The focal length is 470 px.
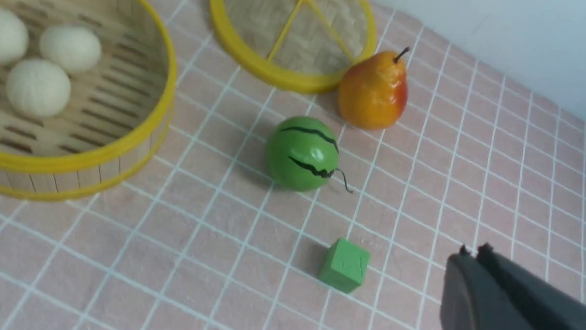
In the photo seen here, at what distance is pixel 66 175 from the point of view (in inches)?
15.91

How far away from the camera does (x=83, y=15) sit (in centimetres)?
52.2

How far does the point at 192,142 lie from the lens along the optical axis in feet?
1.675

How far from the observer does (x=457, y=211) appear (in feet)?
1.840

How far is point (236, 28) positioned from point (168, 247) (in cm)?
28.7

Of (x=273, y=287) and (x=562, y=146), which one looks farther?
(x=562, y=146)

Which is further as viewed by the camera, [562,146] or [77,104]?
[562,146]

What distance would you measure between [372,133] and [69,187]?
0.348 metres

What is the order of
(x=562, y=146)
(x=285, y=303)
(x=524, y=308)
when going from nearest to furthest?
1. (x=524, y=308)
2. (x=285, y=303)
3. (x=562, y=146)

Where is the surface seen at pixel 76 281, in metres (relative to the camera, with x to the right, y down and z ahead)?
(-0.192, 0.104, 0.412)

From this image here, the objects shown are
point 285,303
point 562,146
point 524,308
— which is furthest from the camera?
point 562,146

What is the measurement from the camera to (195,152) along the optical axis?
0.506 m

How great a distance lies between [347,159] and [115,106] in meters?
0.264

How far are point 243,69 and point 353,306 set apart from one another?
307mm

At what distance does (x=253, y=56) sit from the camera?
56.9cm

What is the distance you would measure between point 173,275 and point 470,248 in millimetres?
330

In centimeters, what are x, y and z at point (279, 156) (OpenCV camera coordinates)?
(-1.4, -0.8, 46.1)

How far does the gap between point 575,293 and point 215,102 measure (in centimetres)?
46.6

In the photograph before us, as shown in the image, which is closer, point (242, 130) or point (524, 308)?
point (524, 308)

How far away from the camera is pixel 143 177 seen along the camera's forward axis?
0.475m

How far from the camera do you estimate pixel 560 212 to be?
60.3 centimetres

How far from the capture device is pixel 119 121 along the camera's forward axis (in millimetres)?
477

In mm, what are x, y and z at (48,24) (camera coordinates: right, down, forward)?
(-262, -151, 501)
